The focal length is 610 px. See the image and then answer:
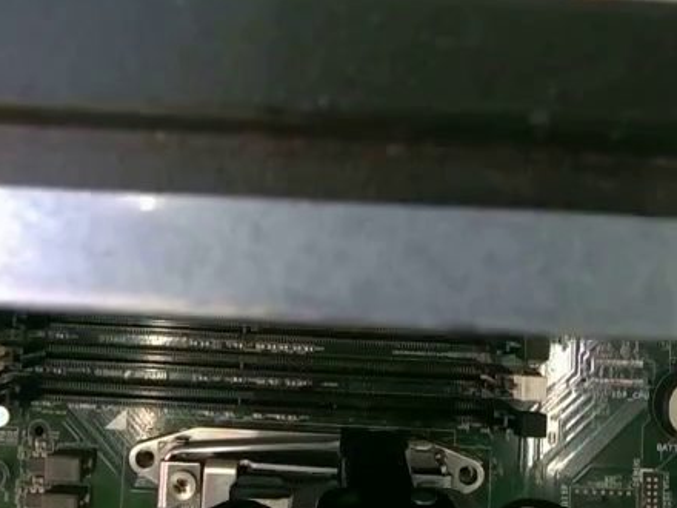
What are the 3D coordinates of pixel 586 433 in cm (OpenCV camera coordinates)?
(7.3, 5.3, 18.2)

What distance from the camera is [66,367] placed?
0.178m

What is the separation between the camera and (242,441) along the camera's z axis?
17.8cm

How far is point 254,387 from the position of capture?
0.179 meters

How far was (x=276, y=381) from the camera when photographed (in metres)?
0.179

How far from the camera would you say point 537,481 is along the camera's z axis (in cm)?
18.1

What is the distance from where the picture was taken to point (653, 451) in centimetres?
18.2

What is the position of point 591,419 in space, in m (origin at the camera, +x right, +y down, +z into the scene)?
(0.075, 0.049, 0.182)

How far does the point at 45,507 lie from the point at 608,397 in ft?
0.541

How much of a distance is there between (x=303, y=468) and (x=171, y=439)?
3.9cm

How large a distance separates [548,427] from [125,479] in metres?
0.124

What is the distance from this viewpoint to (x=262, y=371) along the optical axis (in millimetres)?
179

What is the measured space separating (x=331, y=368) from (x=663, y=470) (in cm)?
10.2

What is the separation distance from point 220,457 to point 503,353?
0.282 feet

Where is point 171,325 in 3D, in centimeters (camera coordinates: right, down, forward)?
(-4.8, 2.1, 17.8)

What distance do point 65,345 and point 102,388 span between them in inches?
0.65

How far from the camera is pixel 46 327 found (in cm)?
17.4

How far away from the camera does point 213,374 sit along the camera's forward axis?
0.588 feet
